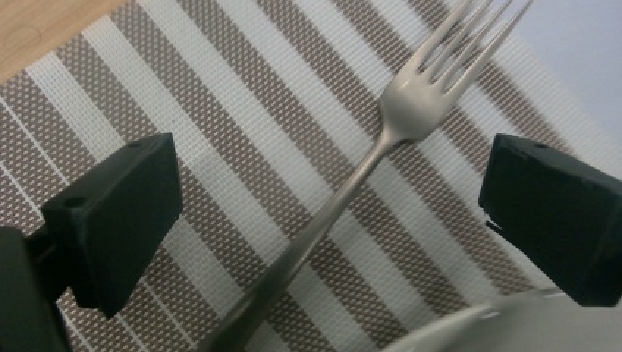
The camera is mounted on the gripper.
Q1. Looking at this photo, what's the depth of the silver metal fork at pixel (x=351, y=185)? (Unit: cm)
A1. It's about 11.1 cm away.

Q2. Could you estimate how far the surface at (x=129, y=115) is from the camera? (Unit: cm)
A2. It's about 11.0 cm away.

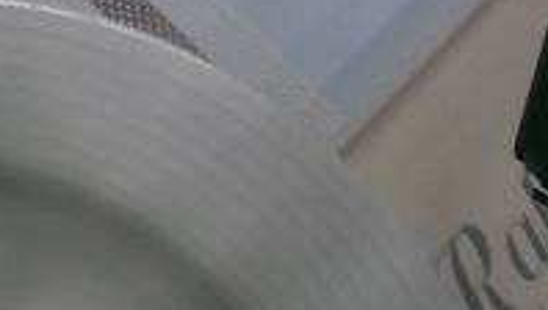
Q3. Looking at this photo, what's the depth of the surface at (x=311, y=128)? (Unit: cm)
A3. It's about 15.4 cm away.

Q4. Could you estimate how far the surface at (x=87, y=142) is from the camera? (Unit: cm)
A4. It's about 10.9 cm away.

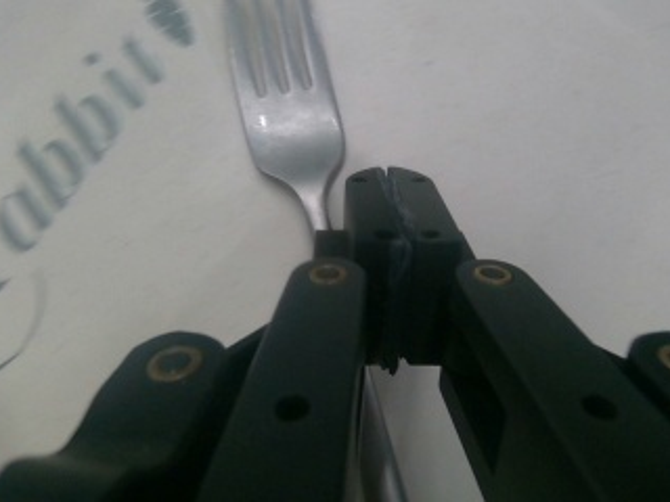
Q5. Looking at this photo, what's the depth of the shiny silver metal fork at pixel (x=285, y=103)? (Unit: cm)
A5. It's about 11.6 cm away.

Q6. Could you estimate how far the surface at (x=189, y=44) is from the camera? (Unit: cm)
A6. It's about 11.6 cm away.

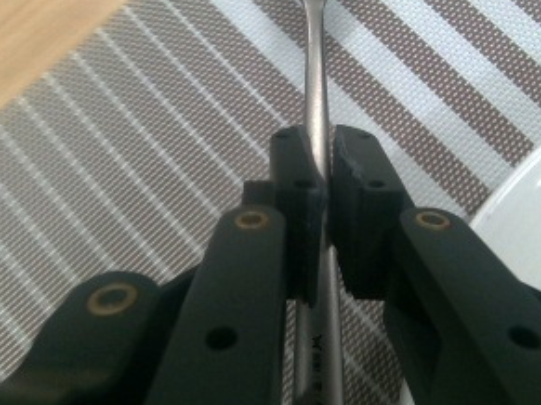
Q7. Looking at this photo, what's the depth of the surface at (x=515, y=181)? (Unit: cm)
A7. It's about 9.2 cm away.

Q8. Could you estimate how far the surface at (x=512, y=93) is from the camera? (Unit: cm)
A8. It's about 13.3 cm away.

